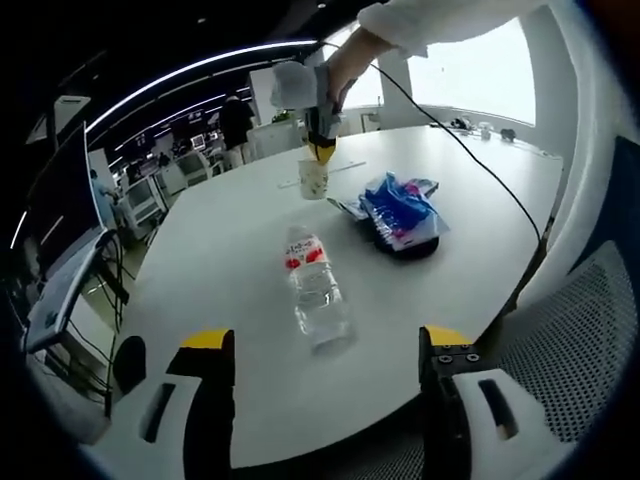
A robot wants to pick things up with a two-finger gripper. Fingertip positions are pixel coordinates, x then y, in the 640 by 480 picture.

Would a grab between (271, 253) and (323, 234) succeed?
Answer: No

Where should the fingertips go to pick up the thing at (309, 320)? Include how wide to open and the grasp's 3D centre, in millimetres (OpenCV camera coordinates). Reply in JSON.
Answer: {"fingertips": [[281, 278], [335, 262]], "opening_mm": 70, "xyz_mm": [-23, 40, 256]}

